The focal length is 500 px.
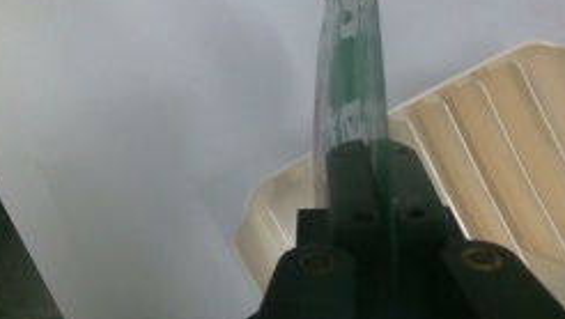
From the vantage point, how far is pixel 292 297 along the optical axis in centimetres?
6.8

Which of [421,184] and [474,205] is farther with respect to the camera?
[474,205]

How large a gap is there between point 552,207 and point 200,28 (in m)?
0.27

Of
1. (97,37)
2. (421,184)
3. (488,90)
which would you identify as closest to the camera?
(421,184)

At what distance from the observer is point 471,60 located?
1.134 ft

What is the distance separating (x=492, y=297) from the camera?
0.06 metres

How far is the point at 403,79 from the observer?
0.35m

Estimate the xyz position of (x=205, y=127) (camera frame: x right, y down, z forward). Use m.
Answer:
(-0.054, -0.023, 0.363)

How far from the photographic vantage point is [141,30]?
0.36m

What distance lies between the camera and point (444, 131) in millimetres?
331

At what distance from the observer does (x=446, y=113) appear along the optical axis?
32.5 centimetres

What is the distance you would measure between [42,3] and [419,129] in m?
0.28

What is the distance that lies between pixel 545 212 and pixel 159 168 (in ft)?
0.88

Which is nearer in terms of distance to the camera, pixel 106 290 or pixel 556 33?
pixel 556 33

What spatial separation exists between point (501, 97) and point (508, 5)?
7.8 centimetres

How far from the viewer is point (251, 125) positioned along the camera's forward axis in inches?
14.19

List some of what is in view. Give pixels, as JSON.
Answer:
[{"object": "packet", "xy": [350, 49]}]

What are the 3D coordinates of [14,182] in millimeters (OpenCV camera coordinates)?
(-193, 17, 378)
